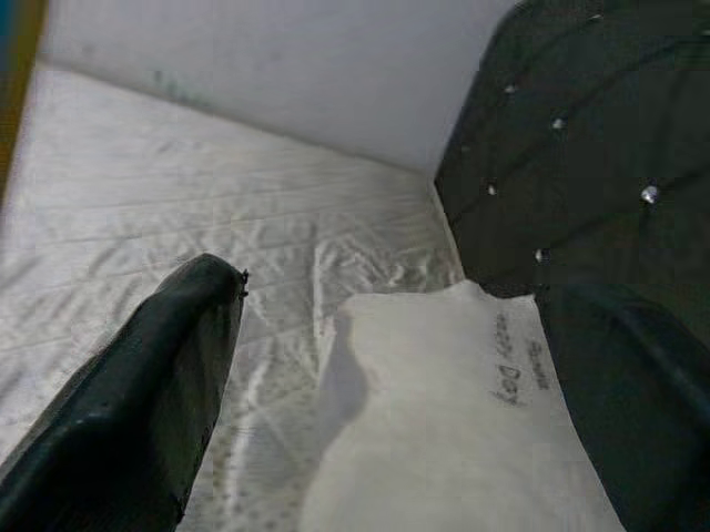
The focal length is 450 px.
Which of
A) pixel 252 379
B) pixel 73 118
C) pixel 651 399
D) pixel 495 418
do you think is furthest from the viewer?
pixel 73 118

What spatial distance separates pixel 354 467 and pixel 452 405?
0.10 meters

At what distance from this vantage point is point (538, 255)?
692mm

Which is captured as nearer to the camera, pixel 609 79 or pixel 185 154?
pixel 609 79

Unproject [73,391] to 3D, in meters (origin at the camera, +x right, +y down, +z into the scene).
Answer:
(-0.036, 0.016, 0.058)

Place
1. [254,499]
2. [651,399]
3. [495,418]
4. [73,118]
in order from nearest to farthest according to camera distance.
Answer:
[651,399] < [495,418] < [254,499] < [73,118]

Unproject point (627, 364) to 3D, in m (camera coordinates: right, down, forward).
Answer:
(0.043, 0.016, 0.073)

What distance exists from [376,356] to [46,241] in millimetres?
529

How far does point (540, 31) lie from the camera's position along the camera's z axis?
875 mm

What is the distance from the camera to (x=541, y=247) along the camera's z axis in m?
0.69

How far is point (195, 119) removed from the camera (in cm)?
119.0

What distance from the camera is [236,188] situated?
37.58 inches

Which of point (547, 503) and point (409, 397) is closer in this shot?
point (547, 503)

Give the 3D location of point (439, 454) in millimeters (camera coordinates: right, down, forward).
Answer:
(70, 160, 379)

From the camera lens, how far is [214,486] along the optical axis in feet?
1.52

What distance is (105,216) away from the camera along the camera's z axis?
0.76 meters

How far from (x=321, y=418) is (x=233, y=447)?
106 mm

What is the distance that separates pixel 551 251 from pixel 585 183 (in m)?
0.10

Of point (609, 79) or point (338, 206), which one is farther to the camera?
point (338, 206)

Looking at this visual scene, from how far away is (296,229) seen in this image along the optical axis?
89.6 cm

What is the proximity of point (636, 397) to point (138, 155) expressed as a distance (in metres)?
1.04

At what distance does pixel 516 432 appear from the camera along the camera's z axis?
401 millimetres

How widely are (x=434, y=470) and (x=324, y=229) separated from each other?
2.027ft
